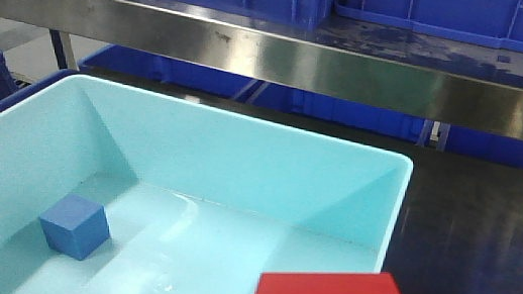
Is the small blue cube small enough across to fit a 4in opening?
(A) No (B) Yes
B
please estimate depth for the pale teal tub
(A) 3.6in (B) 7.8in (C) 17.0in
C
What is the distance between the small blue cube and the pale teal tub, measured point to point?
(A) 13.3in (B) 6.2in
B
